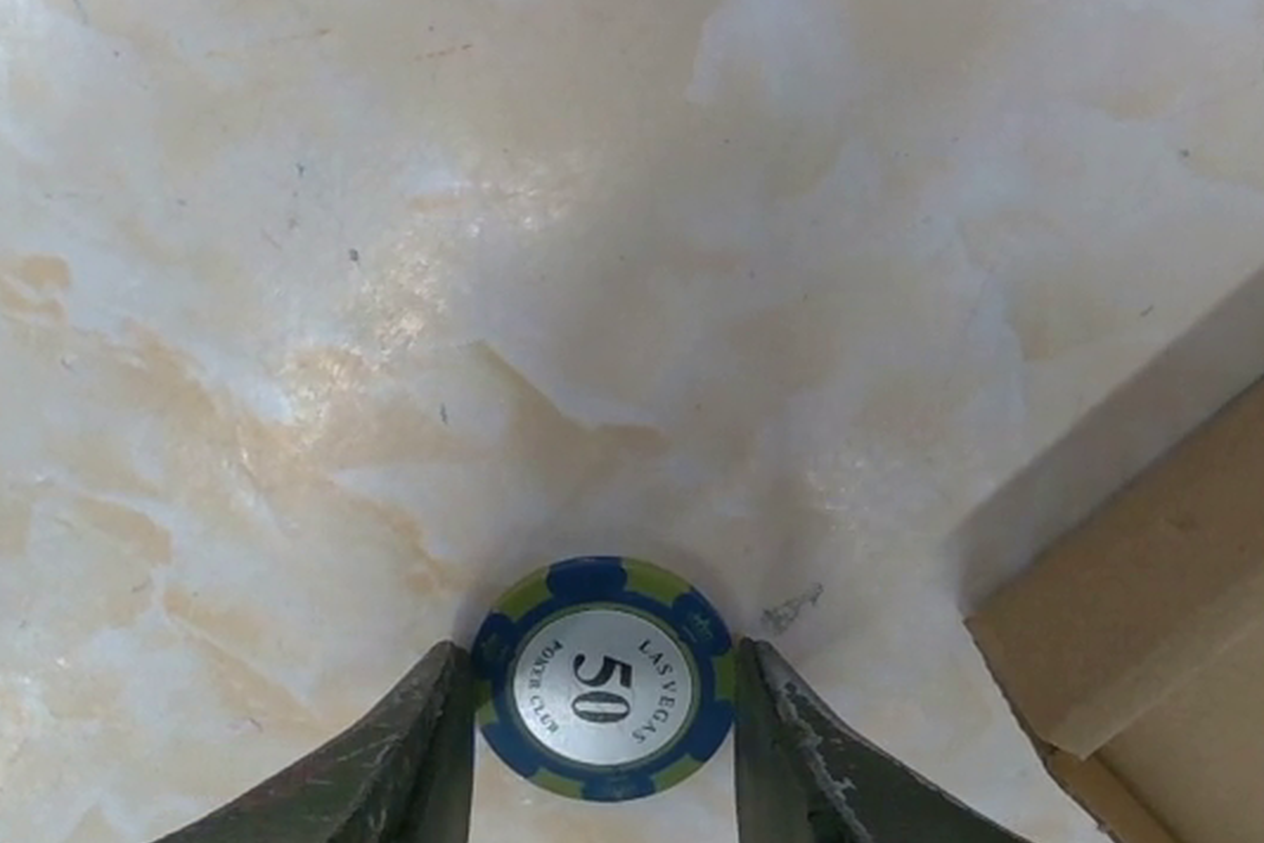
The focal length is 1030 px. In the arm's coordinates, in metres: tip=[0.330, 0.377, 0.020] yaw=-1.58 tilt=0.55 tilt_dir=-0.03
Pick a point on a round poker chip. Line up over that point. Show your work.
Round poker chip: pixel (604, 645)
Going straight down, the gripper lands at: (610, 664)
Error right in the picture ≈ 0.000 m
Error up in the picture ≈ 0.005 m
Picture right, in the arm's axes = (cos(yaw), sin(yaw)) = (cos(-1.58), sin(-1.58)) = (-0.009, -1.000)
Picture up, in the arm's axes = (-sin(yaw), cos(yaw)) = (1.000, -0.009)
Move = error right × picture right + error up × picture up = 0.000 × (-0.009, -1.000) + 0.005 × (1.000, -0.009) = (0.005, 0.000) m
Goal = tip + move = (0.330, 0.377) + (0.005, 0.000) = (0.335, 0.377) m
Length of the move = √(0.005² + 0.000²) = 0.005 m
Lined up to begin with (within 0.02 m)? 0.005 < 0.02, so yes
